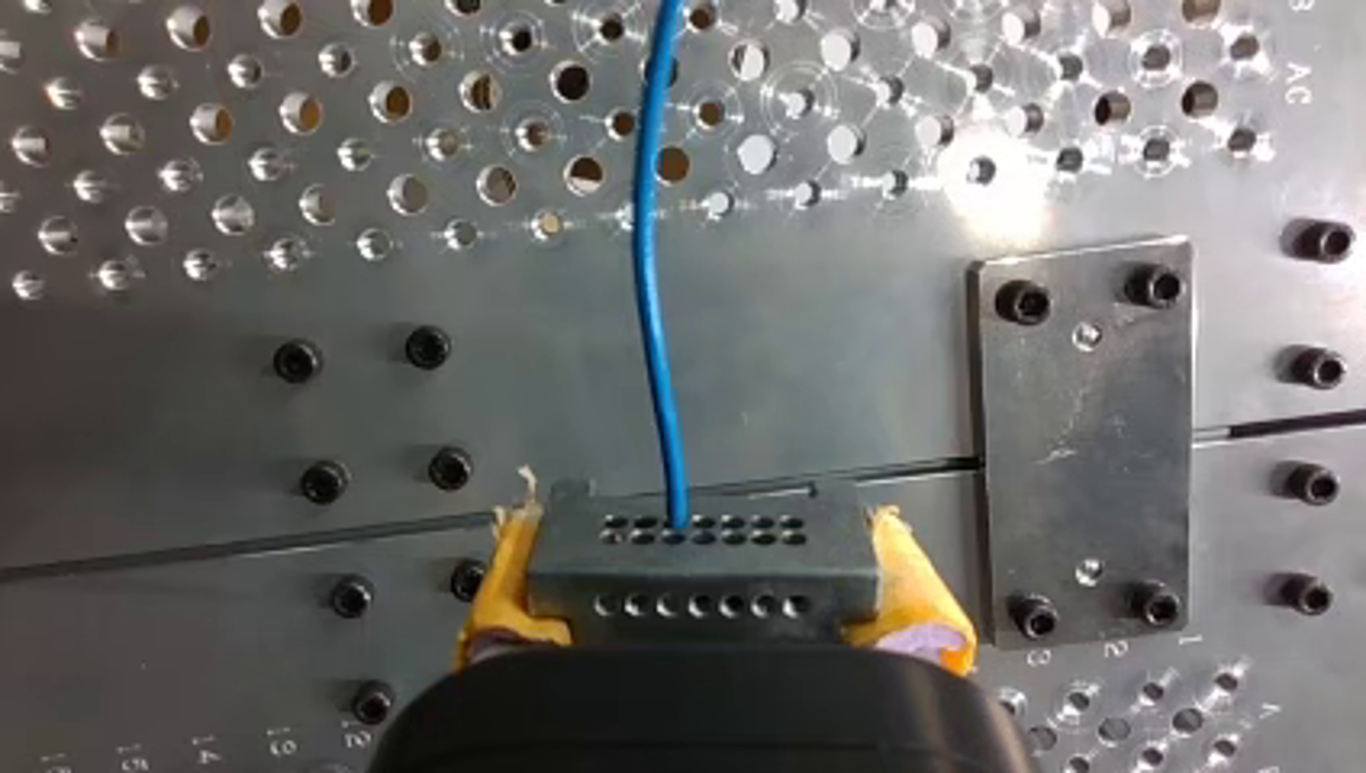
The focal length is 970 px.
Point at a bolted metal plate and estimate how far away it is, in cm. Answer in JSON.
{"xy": [1084, 436], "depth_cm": 23.6}
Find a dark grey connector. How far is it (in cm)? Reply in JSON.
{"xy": [700, 565], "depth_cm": 10.9}
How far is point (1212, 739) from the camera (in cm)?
26.3
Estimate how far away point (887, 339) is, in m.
0.233
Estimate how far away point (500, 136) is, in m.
0.218
